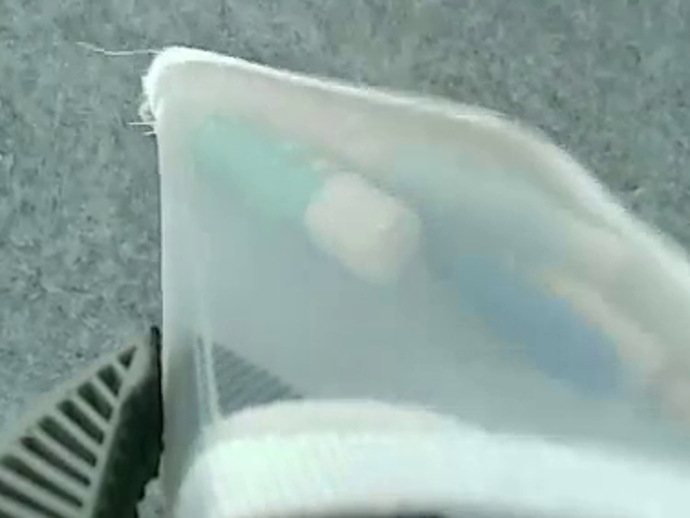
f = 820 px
Depth-wise, of the point at <10, 143> and the point at <434, 205>, the nearer is the point at <10, 143>.
The point at <295, 507> lies at roughly 9 centimetres from the camera.
With the point at <264, 249> set to zero depth, the point at <652, 2> sits at 5 centimetres.
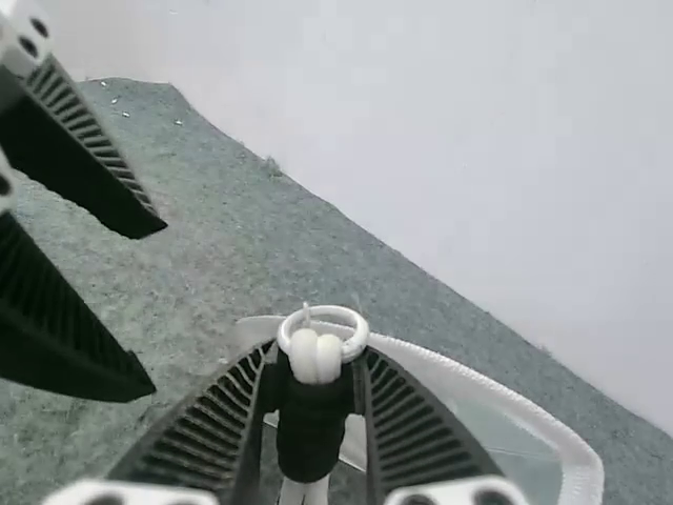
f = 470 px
Depth-wise, of the point at <604, 417> and the point at <236, 367>, the nearer is the point at <236, 367>.
The point at <632, 57> lies at roughly 39 centimetres from the camera.
With the point at <426, 443> set to zero depth, the point at <466, 190> sits at 41 centimetres.
